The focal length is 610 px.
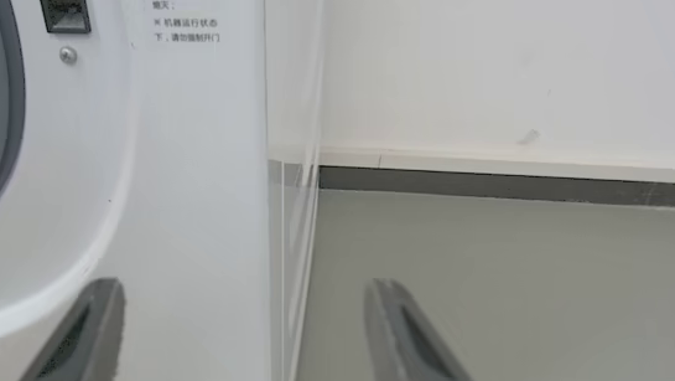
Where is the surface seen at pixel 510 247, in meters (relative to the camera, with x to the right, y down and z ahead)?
(0.241, 0.083, 0.913)

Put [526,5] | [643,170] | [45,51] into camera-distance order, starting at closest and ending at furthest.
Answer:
1. [45,51]
2. [526,5]
3. [643,170]

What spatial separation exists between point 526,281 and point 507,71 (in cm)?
28.7

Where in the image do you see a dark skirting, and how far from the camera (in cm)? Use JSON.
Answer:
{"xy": [559, 186], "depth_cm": 99.3}

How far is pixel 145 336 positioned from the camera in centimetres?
38.4

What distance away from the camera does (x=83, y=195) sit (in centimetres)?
34.3

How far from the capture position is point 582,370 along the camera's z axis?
73.1 cm

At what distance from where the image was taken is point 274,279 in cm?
37.2

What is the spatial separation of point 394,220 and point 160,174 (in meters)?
0.678

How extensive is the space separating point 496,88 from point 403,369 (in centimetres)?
86.7

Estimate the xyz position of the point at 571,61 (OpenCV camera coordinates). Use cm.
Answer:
(30.5, -16.9, 89.4)

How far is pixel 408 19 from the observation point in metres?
0.872

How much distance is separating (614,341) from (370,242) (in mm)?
333

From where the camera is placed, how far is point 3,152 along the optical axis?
0.329 meters

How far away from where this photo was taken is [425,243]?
0.917 meters

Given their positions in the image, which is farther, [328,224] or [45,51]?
[328,224]

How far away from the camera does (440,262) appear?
0.884 metres
